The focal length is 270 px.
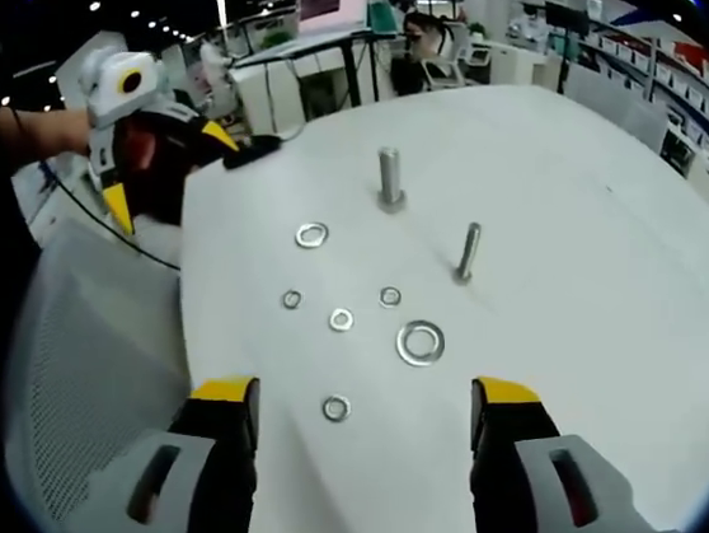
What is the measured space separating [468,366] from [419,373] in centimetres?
3.5

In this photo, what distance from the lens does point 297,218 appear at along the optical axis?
0.30m

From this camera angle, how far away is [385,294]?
0.719ft

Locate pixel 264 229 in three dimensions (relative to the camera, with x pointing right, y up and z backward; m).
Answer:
(-0.102, 0.042, -0.294)

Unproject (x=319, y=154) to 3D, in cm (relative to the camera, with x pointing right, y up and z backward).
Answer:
(-5.4, 17.3, -39.1)

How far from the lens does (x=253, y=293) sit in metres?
0.24

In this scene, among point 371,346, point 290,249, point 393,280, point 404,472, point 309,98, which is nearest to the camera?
point 404,472

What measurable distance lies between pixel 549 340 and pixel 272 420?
8.61 inches

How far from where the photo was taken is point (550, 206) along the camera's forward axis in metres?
0.26

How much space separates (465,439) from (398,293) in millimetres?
126

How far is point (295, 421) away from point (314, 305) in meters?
0.10

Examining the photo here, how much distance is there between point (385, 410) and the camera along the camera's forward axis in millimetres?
161

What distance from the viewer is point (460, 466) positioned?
12.8cm

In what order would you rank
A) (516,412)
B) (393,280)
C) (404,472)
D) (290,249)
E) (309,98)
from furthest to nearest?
(309,98) → (290,249) → (393,280) → (404,472) → (516,412)

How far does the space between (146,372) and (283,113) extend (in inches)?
80.89

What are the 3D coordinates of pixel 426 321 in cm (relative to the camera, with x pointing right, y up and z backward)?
(5.5, -4.2, -19.8)

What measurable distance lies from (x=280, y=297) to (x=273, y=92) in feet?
6.47

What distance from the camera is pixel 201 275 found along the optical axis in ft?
0.87

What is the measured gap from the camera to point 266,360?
0.641 ft

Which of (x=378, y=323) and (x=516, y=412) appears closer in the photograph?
(x=516, y=412)

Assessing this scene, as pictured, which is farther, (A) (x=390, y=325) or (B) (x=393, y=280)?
(B) (x=393, y=280)

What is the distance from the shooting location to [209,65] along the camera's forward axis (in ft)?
7.87

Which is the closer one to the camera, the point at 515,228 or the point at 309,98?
the point at 515,228
